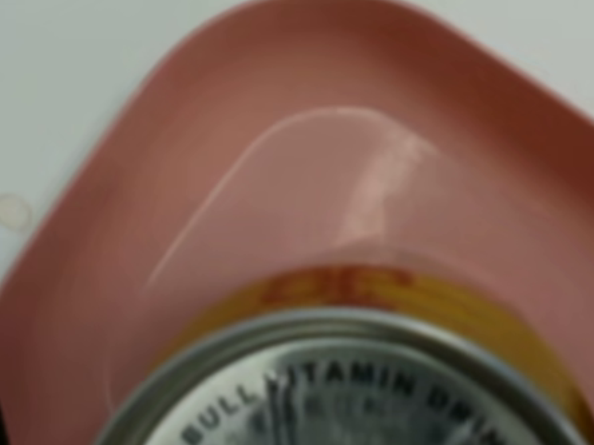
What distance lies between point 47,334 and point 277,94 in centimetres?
8.3

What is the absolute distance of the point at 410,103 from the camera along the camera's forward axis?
18.8cm

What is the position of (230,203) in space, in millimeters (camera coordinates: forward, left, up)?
(199, 16, 5)

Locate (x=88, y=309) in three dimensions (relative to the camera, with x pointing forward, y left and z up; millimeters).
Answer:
(204, 52, -22)

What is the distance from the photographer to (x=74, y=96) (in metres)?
0.21

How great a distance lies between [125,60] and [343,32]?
5.7 centimetres

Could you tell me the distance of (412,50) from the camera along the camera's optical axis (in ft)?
0.60

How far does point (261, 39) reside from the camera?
0.19 m

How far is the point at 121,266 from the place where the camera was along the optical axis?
20.3 cm

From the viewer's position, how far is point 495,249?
18.4cm

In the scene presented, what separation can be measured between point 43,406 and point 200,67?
93mm

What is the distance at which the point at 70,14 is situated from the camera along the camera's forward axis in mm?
209

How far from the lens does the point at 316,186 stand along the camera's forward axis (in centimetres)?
19.3

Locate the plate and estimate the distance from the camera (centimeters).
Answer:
(268,42), 19.1 centimeters
